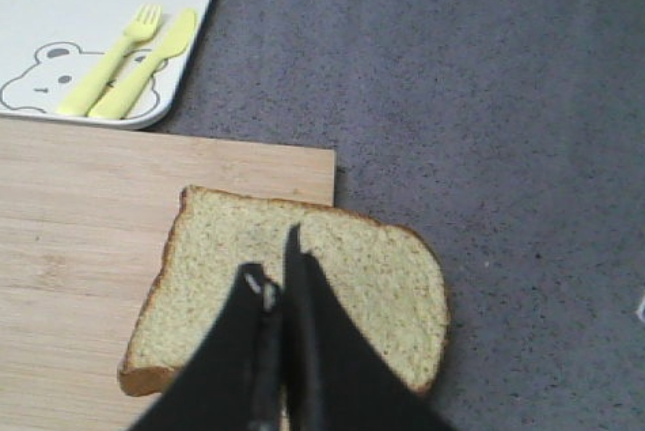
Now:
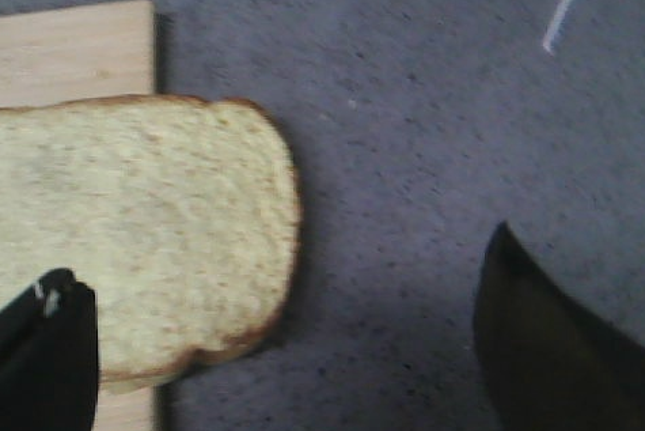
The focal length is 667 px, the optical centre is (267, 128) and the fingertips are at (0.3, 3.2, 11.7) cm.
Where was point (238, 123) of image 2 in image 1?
[403, 243]
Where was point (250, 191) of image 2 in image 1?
[410, 293]
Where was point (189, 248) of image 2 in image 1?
[361, 319]
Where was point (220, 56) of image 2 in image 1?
[380, 205]
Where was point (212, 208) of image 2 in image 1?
[380, 297]
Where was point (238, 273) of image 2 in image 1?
[398, 349]
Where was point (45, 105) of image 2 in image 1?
[262, 198]
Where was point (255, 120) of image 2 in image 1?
[416, 244]
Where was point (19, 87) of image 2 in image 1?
[235, 187]
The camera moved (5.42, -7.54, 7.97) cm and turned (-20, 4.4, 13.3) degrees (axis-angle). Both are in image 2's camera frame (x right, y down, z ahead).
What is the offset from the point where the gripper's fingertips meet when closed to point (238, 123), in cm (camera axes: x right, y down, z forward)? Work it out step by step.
Same point in image 1: (403, 243)
Lens distortion: small
Corrected for the turn = (403, 243) rotated by (20, -4.4, -13.3) degrees = (347, -19)
Shift in y = -19 − 123 = -142 px
Pixels from centre = -19 − 128 = -147 px
Depth = (focal length × move down − pixels from centre × move ahead) / shift = (667 × (-7.54) − (-147) × 7.97) / (-142) = (-5029.18 − (-1171.59)) / (-142) = -3857.59 / (-142) = 27.2 cm
Right of the camera = (x − centre x) × depth / focal length = (238 − 267) × 27.2 / 667 = -1.2 cm
Down from the camera = (y − centre y) × depth / focal length = (123 − 128) × 27.2 / 667 = -0.2 cm
Offset = (right, down, depth) − fingertips = (-1.2, -0.2, 27.2) − (0.3, 3.2, 11.7) = (-1.5, -3.4, 15.5) cm
Is that point where the fingertips would close? no
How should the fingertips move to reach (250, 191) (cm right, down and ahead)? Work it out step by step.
Same point in image 1: (410, 293)
Lens distortion: small
Corrected for the turn = (410, 293) rotated by (20, -4.4, -13.3) degrees = (362, 28)
Shift in y = 28 − 191 = -163 px
Pixels from centre = 28 − 128 = -100 px
Depth = (focal length × move down − pixels from centre × move ahead) / shift = (667 × (-7.54) − (-100) × 7.97) / (-163) = (-5029.18 − (-797)) / (-163) = -4232.18 / (-163) = 26.0 cm
Right of the camera = (x − centre x) × depth / focal length = (250 − 267) × 26.0 / 667 = -0.7 cm
Down from the camera = (y − centre y) × depth / focal length = (191 − 128) × 26.0 / 667 = 2.5 cm
Offset = (right, down, depth) − fingertips = (-0.7, 2.5, 26.0) − (0.3, 3.2, 11.7) = (-1.0, -0.7, 14.3) cm
Is that point where the fingertips would close? no
